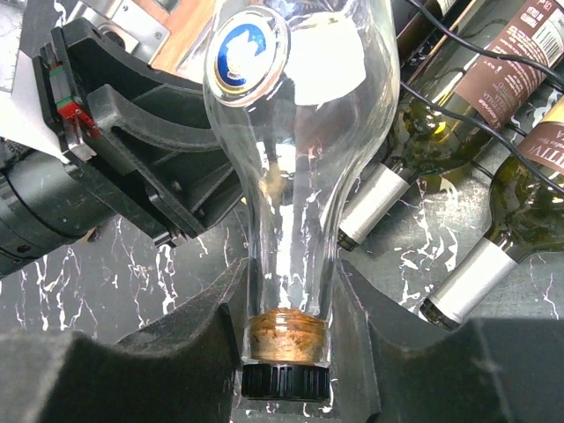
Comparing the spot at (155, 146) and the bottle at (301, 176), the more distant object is the spot at (155, 146).
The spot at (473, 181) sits 0.311 meters from the camera.
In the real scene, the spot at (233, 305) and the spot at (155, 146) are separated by 0.099 meters, point to point.
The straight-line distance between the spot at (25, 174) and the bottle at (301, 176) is 0.136 meters.
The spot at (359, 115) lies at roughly 0.128 meters from the camera.
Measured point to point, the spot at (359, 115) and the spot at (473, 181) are 0.227 meters apart.
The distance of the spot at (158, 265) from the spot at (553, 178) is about 0.382 meters.
